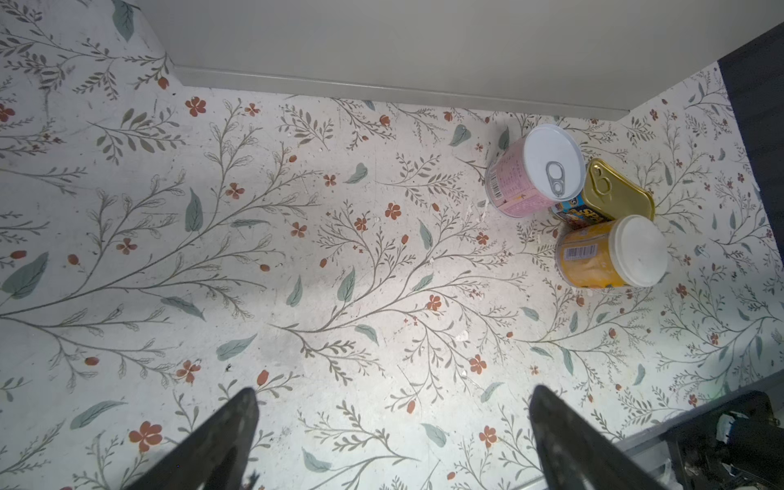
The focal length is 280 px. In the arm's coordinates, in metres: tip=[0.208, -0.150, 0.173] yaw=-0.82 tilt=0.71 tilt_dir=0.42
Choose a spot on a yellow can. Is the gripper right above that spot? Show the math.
Yellow can: at (611, 254)
Where the gripper would land: (340, 344)
Offset right in the image ≈ 0.246 m
Offset up in the image ≈ 0.075 m
Image right, in the arm's axes = (cos(yaw), sin(yaw)) = (cos(-0.82), sin(-0.82)) = (0.682, -0.731)
Image up, in the arm's axes = (-sin(yaw), cos(yaw)) = (0.731, 0.682)
Move = offset right × image right + offset up × image up = 0.246 × (0.682, -0.731) + 0.075 × (0.731, 0.682) = (0.223, -0.129) m
New position = tip + move = (0.208, -0.150) + (0.223, -0.129) = (0.431, -0.279) m
Length of the move = √(0.223² + (-0.129)²) = 0.258 m
Lined up (within 0.02 m)? 0.258 ≥ 0.02, so no
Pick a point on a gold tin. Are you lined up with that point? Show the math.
Gold tin: at (615, 195)
Where the gripper would land: (340, 344)
Offset right in the image ≈ 0.289 m
Offset up in the image ≈ 0.142 m
Image right, in the arm's axes = (cos(yaw), sin(yaw)) = (cos(-0.82), sin(-0.82)) = (0.682, -0.731)
Image up, in the arm's axes = (-sin(yaw), cos(yaw)) = (0.731, 0.682)
Move = offset right × image right + offset up × image up = 0.289 × (0.682, -0.731) + 0.142 × (0.731, 0.682) = (0.301, -0.114) m
New position = tip + move = (0.208, -0.150) + (0.301, -0.114) = (0.509, -0.264) m
Length of the move = √(0.301² + (-0.114)²) = 0.322 m
Lined up (within 0.02 m)? 0.322 ≥ 0.02, so no
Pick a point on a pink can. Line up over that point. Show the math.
Pink can: at (534, 170)
Where the gripper would land: (340, 344)
Offset right in the image ≈ 0.169 m
Offset up in the image ≈ 0.147 m
Image right, in the arm's axes = (cos(yaw), sin(yaw)) = (cos(-0.82), sin(-0.82)) = (0.682, -0.731)
Image up, in the arm's axes = (-sin(yaw), cos(yaw)) = (0.731, 0.682)
Move = offset right × image right + offset up × image up = 0.169 × (0.682, -0.731) + 0.147 × (0.731, 0.682) = (0.223, -0.023) m
New position = tip + move = (0.208, -0.150) + (0.223, -0.023) = (0.431, -0.173) m
Length of the move = √(0.223² + (-0.023)²) = 0.224 m
Lined up before the move (within 0.02 m)? 0.224 ≥ 0.02, so no
